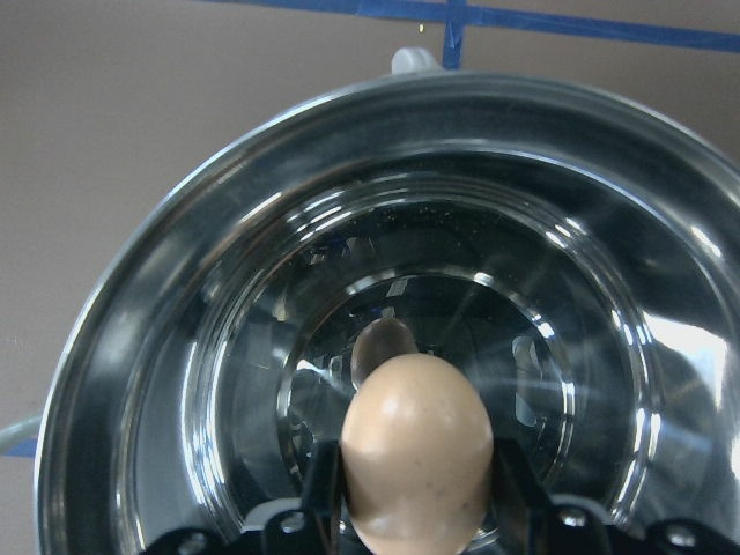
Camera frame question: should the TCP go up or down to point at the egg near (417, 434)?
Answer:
up
